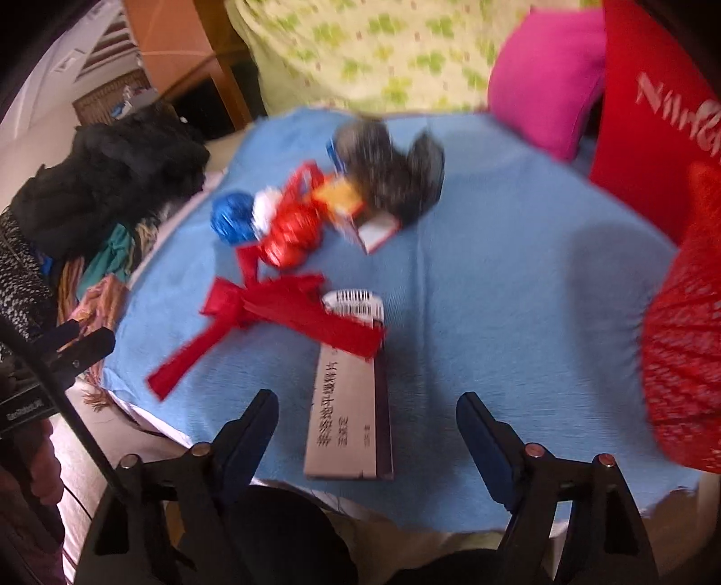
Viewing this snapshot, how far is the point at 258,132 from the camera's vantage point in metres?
0.591

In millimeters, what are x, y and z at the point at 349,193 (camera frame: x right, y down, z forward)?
(-14, -110, 229)

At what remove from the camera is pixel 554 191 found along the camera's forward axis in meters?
0.248

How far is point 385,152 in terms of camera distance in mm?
215

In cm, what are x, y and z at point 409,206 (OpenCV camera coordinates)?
(3.9, -9.6, 22.5)

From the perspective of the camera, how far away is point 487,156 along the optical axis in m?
0.317

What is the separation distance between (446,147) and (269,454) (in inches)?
17.63

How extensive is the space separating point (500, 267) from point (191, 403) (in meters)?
0.290

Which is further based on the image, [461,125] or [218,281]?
[461,125]

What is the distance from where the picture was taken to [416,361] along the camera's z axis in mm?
175

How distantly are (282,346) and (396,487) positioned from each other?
0.131 meters

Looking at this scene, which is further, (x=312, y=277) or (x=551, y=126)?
(x=551, y=126)

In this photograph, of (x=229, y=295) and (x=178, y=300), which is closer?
(x=229, y=295)

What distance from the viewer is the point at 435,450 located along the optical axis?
14.3 cm

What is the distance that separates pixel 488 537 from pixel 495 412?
89mm

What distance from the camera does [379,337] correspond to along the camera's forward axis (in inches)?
6.61

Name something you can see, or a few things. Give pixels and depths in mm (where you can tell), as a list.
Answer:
- long carton [347,414]: 145 mm
- red mesh basket [680,351]
- ribbon bow [279,310]: 193 mm

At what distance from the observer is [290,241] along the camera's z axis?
0.249m
